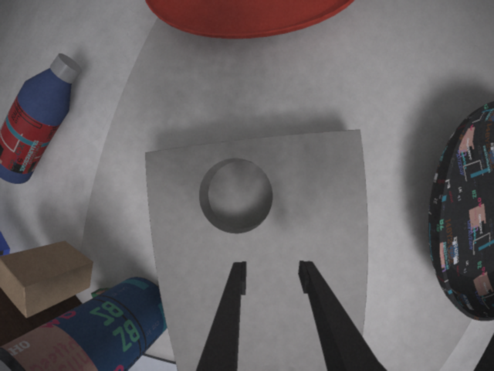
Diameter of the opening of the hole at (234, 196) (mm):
44 mm
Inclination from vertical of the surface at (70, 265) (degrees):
1°
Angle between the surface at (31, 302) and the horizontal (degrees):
90°
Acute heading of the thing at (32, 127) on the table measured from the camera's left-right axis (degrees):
43°
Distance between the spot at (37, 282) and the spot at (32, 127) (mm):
130 mm
